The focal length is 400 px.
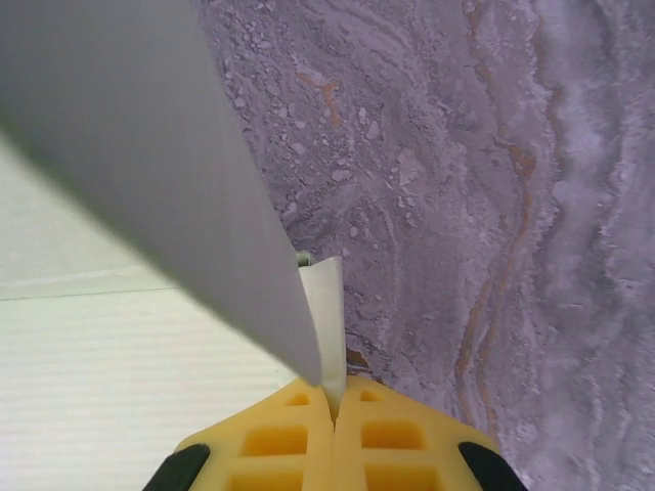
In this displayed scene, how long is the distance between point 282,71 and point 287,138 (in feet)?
0.071

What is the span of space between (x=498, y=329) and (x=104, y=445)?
0.134 meters

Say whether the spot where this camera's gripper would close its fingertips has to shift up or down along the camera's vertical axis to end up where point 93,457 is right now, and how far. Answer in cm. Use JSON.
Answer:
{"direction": "down", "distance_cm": 3.6}

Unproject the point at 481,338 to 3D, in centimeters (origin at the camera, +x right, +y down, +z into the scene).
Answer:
(4.7, 2.8, 12.3)

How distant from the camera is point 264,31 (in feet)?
0.418

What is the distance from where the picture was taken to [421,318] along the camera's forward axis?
125 millimetres

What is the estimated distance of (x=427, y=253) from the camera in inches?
4.88

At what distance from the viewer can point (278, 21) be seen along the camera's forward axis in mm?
127

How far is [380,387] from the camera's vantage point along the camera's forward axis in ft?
0.274

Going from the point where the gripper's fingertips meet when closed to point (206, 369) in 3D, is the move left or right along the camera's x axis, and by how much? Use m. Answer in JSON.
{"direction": "left", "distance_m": 0.040}

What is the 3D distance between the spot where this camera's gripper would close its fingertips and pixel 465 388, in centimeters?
5.2

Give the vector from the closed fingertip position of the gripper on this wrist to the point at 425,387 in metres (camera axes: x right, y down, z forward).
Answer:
(0.029, 0.009, 0.032)

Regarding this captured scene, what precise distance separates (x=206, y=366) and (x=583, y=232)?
12.3cm

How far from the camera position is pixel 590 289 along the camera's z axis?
0.119m

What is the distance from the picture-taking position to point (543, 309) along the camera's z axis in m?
0.121

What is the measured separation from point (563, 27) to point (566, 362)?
0.330ft

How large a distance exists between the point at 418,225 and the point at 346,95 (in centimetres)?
4.7

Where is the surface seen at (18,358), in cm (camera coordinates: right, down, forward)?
(-10.4, 3.8, 13.2)

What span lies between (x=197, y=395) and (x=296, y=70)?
4.26 inches

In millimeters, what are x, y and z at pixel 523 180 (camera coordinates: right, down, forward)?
(59, -20, 120)

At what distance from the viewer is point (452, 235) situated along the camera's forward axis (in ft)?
0.403

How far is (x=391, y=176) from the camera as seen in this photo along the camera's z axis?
124 mm
